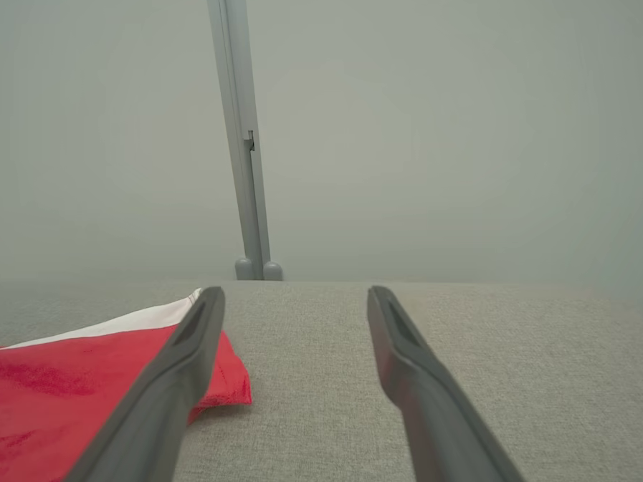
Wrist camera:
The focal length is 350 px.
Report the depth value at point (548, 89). Approx. 58.0 cm.
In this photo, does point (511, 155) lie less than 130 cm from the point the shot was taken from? Yes.
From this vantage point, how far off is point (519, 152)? Approx. 62.1 cm.
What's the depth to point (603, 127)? Approx. 59.7 cm.
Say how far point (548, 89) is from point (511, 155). Approx. 10.5 cm.
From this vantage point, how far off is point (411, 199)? Approx. 66.7 cm.
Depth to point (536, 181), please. Approx. 64.0 cm.
